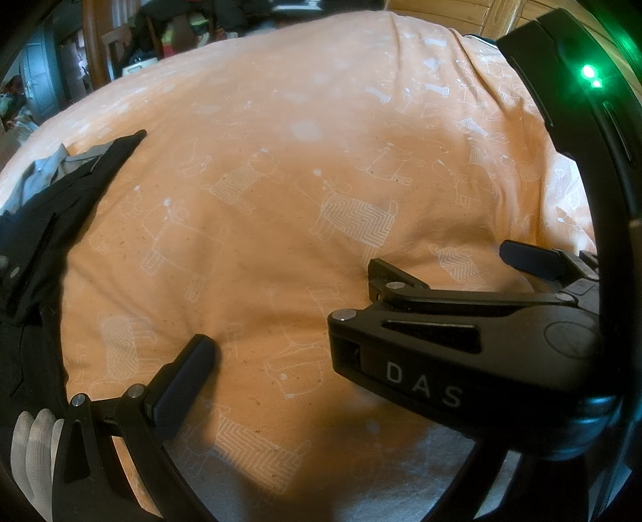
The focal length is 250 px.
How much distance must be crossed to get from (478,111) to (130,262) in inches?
15.00

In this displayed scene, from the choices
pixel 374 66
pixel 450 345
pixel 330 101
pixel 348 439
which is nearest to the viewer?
pixel 450 345

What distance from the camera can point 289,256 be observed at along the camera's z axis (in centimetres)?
13.1

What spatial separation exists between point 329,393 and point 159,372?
0.245 ft

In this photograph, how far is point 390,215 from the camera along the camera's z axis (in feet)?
0.474

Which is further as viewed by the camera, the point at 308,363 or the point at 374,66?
the point at 374,66

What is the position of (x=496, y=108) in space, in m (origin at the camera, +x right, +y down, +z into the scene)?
(0.220, -0.200, 0.200)

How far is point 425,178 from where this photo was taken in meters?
0.158

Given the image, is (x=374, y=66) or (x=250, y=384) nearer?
(x=250, y=384)

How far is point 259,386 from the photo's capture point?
0.102 metres

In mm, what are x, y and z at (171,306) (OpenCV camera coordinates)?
(-79, 20, 113)

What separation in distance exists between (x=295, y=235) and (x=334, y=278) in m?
0.032

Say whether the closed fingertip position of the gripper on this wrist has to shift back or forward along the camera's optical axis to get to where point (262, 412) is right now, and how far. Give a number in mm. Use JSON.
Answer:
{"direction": "back", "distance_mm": 35}

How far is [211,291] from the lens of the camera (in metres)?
0.118

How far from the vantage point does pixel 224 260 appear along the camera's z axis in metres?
0.124

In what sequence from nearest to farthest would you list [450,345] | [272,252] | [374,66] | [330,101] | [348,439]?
[450,345] → [348,439] → [272,252] → [330,101] → [374,66]

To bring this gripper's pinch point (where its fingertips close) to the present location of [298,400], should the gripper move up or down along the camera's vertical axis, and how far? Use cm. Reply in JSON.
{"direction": "down", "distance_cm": 2.4}

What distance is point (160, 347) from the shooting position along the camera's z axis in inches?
4.10

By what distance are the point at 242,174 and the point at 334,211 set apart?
65 millimetres

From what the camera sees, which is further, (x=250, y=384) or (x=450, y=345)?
(x=250, y=384)

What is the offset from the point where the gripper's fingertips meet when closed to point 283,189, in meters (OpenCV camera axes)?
(-0.022, -0.084, 0.017)

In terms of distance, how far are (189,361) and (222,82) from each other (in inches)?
14.41

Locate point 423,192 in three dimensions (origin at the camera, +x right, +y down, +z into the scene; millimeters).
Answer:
(69, -51, 150)

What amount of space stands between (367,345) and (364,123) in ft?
0.683

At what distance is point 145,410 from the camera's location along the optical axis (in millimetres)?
62

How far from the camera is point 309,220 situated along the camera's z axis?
0.461 feet

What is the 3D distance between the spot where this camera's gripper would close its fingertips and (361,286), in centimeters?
3.4
